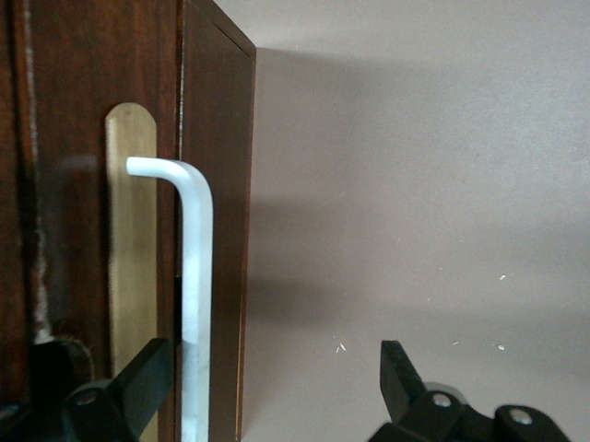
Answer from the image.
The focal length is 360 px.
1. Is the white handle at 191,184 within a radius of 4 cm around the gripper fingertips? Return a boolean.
False
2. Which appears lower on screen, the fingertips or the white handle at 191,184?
The fingertips
